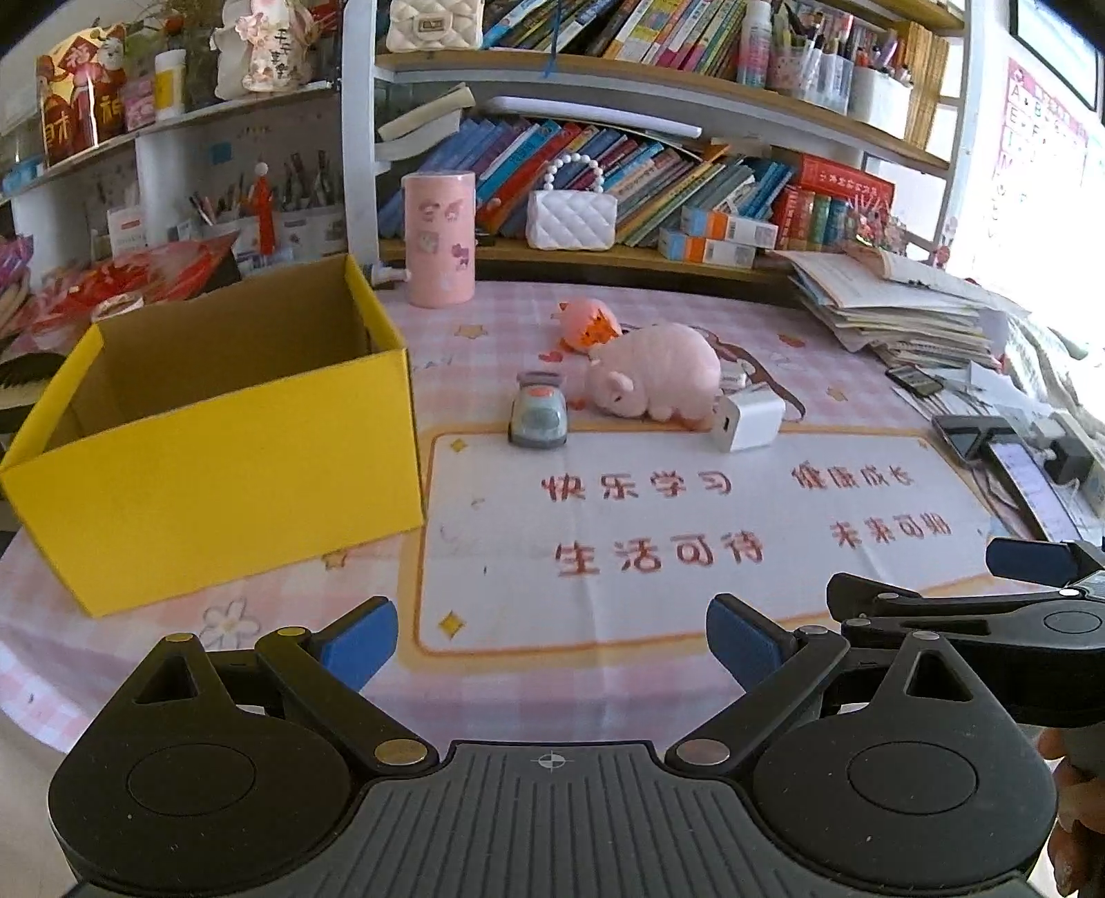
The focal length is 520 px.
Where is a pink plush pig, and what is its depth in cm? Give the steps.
Location: (661, 369)
Endpoints: (590, 367), (720, 376)
Size in the image = sqrt((720 - 590)**2 + (376 - 367)**2) = 130 px
Real size ~ 10.5 cm
Distance = focal length * real size / size in the image = 520 * 10.5 / 130 = 42.0 cm
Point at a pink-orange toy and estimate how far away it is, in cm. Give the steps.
Location: (588, 322)
Endpoints: (561, 330), (617, 320)
Size in the image = sqrt((617 - 561)**2 + (330 - 320)**2) = 57 px
Real size ~ 5.6 cm
Distance = focal length * real size / size in the image = 520 * 5.6 / 57 = 51.1 cm
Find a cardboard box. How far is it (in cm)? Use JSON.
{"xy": [228, 434], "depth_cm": 21.1}
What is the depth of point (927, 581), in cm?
29.9
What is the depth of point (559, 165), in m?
0.63
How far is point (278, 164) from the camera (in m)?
0.76
